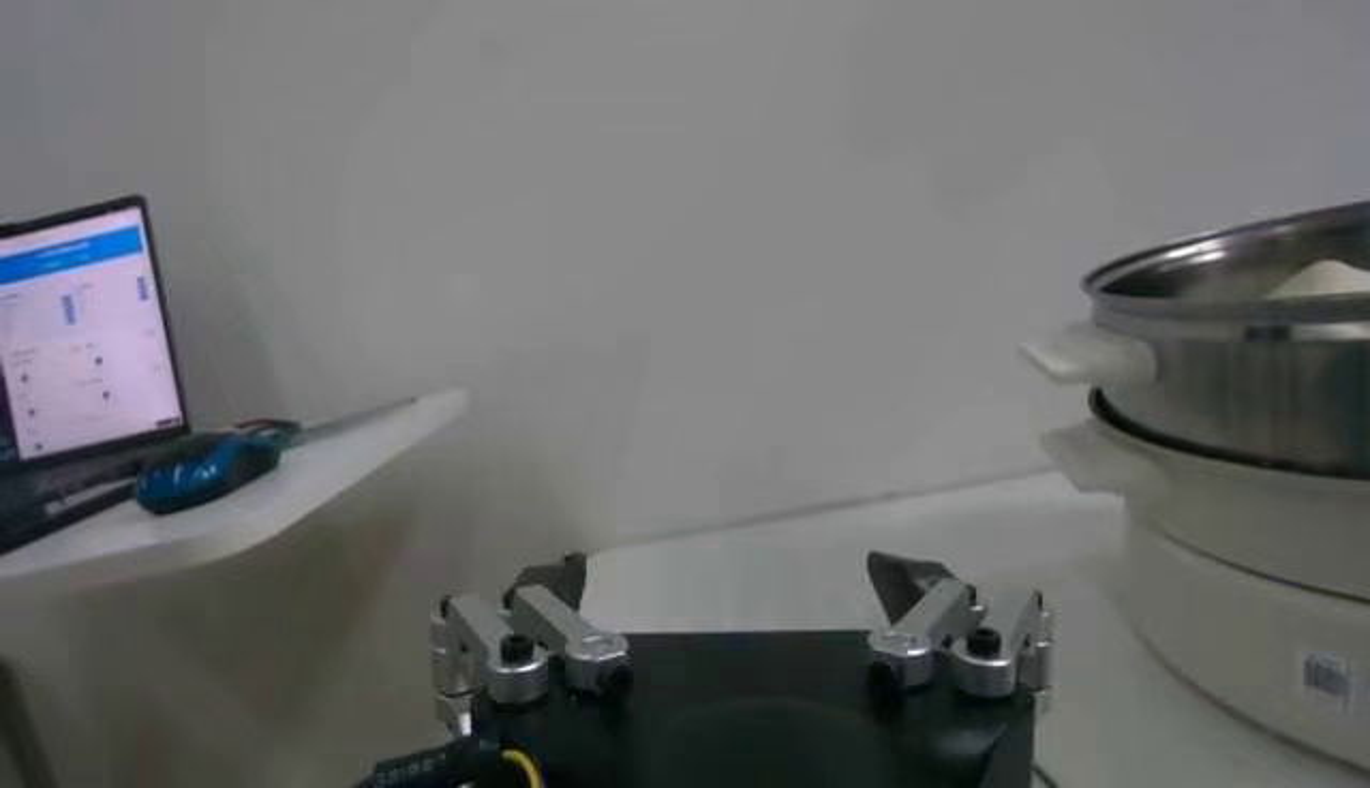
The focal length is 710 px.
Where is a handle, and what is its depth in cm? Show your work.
Position in the image: (1086, 354)
Edges: (1022, 354), (1152, 354)
Span in the image = 1152 - 1022 = 130 px
Actual span ~ 6.6 cm
Distance = focal length * actual span / span in the image = 710 * 6.6 / 130 = 36.0 cm
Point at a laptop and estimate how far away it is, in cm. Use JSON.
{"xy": [93, 401], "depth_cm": 65.1}
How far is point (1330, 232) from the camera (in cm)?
44.8
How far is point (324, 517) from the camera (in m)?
0.796
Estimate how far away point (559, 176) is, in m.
0.678
